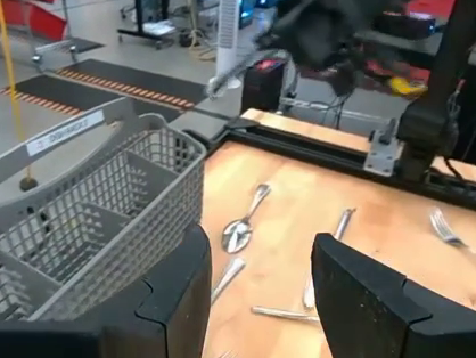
> After a horizontal flip of this frame, like a selfie preview, where would the basket @ column 47, row 251 appear: right or left? Format: JSON
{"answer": "right"}
> The basket @ column 47, row 251 should sit in the middle of the final image. Trimming is not allowed, only adding canvas: which side, right or left? Format: JSON
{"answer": "left"}
